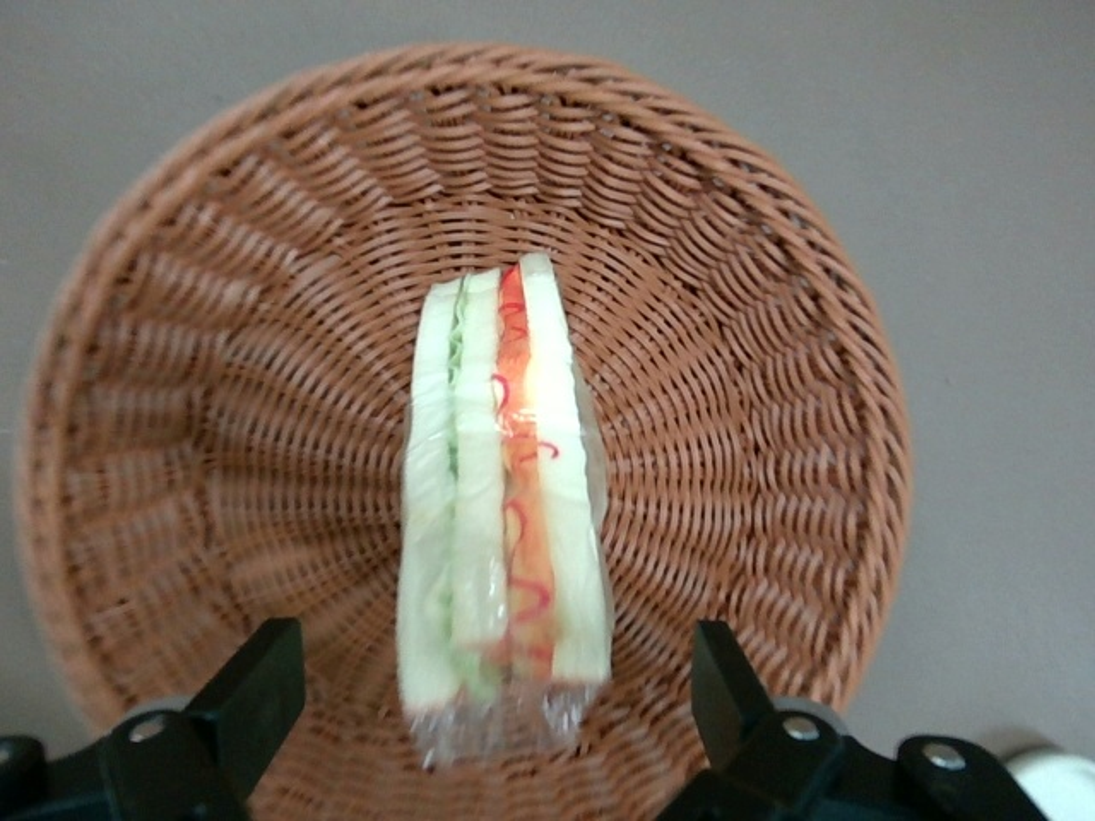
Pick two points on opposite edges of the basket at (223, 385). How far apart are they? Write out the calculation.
Real span ≈ 28.7 cm
Edges: (26, 431), (905, 431)
Span in pixels = 905 − 26 = 879 px
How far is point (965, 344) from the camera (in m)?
0.29
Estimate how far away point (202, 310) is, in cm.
23.5
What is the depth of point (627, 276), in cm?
25.8
